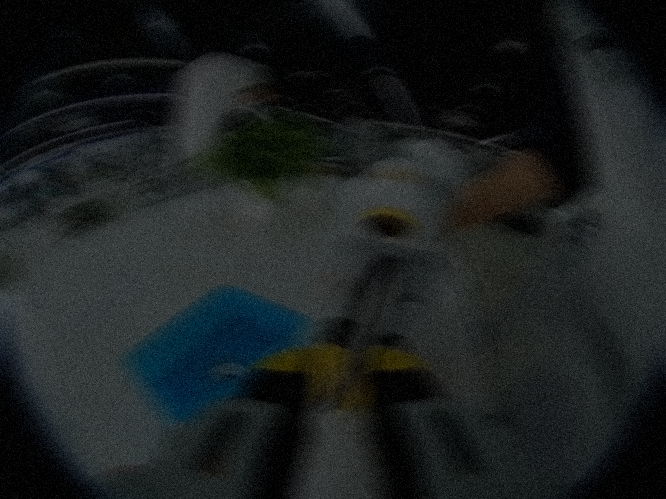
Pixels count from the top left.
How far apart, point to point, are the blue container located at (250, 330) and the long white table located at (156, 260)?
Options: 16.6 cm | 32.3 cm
32.3 cm
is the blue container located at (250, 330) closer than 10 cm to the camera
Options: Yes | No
No
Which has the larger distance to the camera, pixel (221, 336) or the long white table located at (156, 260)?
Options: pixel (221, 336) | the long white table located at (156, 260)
the long white table located at (156, 260)
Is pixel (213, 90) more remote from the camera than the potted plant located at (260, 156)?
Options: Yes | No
Yes
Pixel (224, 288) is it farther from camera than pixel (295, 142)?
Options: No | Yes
No
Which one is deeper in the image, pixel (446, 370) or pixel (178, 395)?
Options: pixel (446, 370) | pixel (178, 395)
pixel (446, 370)
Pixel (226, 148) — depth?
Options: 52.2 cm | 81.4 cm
52.2 cm
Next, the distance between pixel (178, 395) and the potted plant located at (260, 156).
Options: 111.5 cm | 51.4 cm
51.4 cm
